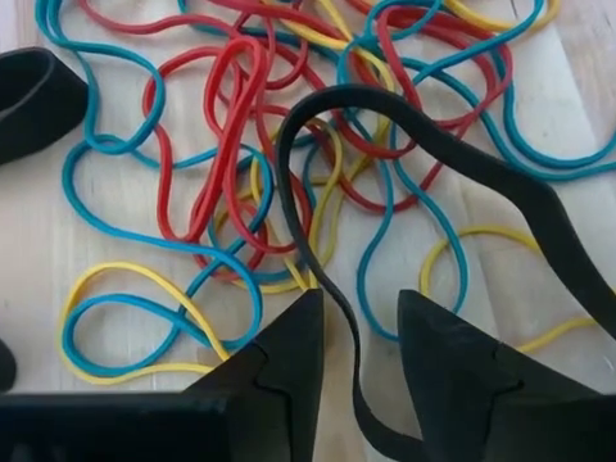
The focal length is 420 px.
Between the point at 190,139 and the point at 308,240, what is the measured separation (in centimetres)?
5.3

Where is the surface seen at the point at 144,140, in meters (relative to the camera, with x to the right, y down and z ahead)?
(-0.052, -0.029, 0.135)

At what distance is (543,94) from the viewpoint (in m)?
0.133

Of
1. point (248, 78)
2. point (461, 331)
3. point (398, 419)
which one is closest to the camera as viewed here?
point (461, 331)

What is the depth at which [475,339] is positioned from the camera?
0.243ft

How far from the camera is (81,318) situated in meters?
0.127

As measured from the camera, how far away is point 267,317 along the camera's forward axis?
0.401 ft

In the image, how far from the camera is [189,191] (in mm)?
134

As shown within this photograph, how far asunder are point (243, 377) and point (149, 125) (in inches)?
3.92

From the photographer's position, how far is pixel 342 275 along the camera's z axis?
123mm

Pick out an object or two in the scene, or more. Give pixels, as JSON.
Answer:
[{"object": "black band", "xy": [458, 149]}]

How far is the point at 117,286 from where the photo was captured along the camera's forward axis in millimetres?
129

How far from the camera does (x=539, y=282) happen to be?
0.391ft

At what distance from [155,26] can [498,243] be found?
13.5 cm

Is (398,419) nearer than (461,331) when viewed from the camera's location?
No

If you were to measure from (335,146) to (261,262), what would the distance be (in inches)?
1.65

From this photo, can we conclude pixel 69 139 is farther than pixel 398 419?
Yes

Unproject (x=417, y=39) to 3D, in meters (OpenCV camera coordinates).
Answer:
(0.037, -0.065, 0.139)
